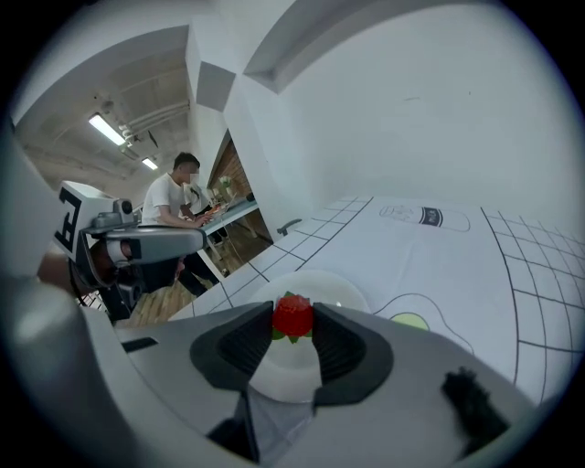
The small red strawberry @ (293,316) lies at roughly 0.10 metres from the camera.
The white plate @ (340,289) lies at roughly 0.16 metres from the camera.
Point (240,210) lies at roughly 1.08 metres from the camera.
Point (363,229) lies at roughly 0.26 metres from the camera.
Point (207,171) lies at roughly 2.60 metres from the camera.
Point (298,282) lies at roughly 0.19 metres from the camera.
